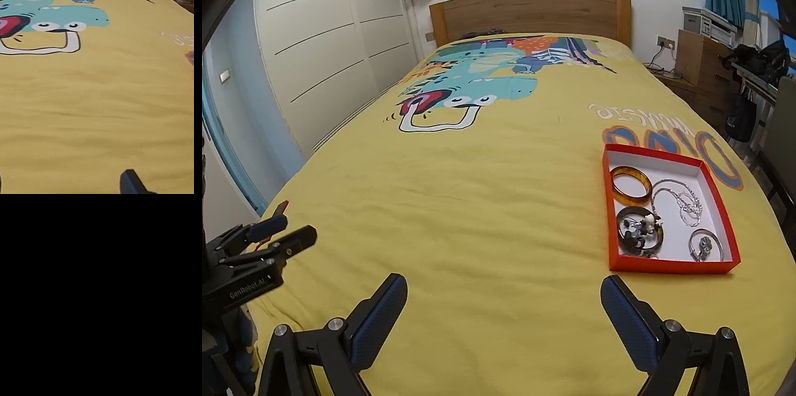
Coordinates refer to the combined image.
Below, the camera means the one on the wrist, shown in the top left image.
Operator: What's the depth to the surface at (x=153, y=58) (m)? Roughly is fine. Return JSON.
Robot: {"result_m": 0.49}
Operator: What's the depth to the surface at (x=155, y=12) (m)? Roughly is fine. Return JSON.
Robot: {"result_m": 0.86}
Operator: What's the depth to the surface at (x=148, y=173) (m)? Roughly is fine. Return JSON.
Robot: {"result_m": 0.27}
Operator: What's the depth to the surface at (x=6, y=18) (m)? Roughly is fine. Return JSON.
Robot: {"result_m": 0.65}
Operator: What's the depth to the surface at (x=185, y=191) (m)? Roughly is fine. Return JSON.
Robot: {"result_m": 0.25}
